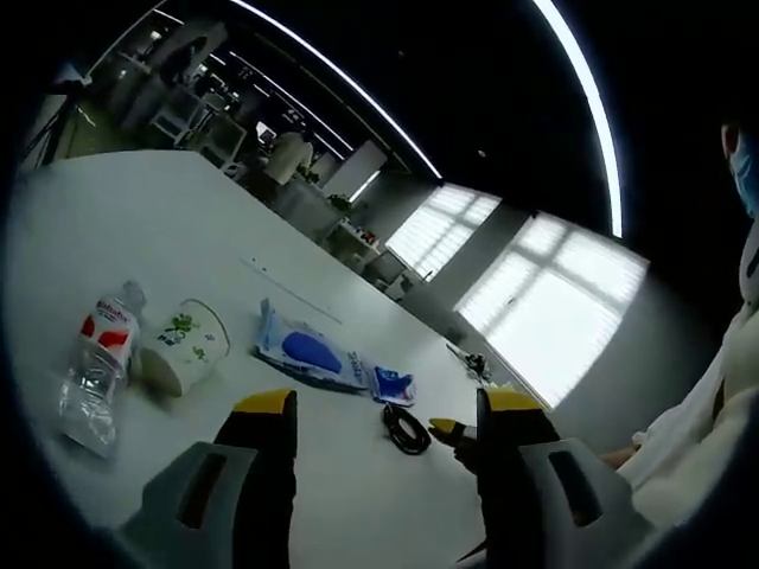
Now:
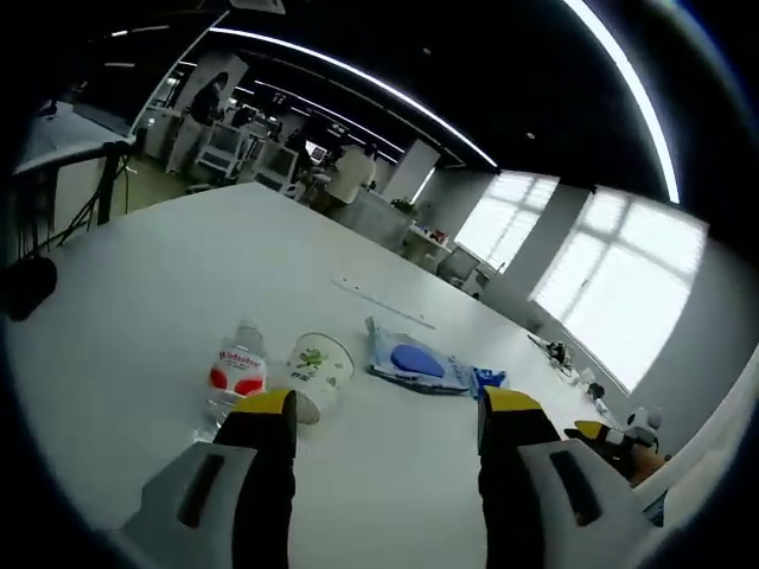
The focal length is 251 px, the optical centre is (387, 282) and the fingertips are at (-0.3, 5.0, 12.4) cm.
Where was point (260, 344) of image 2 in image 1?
[141, 306]
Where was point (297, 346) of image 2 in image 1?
[175, 312]
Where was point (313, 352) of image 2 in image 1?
[185, 318]
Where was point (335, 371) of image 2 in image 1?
[204, 342]
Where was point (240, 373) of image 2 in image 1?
[107, 325]
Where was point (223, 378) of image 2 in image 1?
[92, 327]
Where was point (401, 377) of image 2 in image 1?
[289, 365]
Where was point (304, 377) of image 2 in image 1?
[169, 342]
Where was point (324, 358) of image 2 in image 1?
[194, 326]
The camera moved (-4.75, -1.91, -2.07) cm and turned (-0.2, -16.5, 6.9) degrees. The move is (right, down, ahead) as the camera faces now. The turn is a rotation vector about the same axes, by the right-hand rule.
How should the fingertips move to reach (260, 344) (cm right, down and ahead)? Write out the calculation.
Match in image 1: (141, 306)
Lens distortion: too large to triangulate
Depth by eye ≈ 21.8 cm
Right of the camera ≈ -12.4 cm
Down from the camera ≈ 6.1 cm
Offset = (right, down, depth) - fingertips = (-12.4, 6.1, 21.8) - (-0.3, 5.0, 12.4) = (-12.1, 1.1, 9.4) cm
Would closing now pinch that exact spot? no
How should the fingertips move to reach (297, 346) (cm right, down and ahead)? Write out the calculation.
Match in image 1: (175, 312)
Lens distortion: too large to triangulate
Depth by eye ≈ 24.7 cm
Right of the camera ≈ -9.6 cm
Down from the camera ≈ 6.8 cm
Offset = (right, down, depth) - fingertips = (-9.6, 6.8, 24.7) - (-0.3, 5.0, 12.4) = (-9.3, 1.8, 12.3) cm
Would closing now pinch that exact spot? no
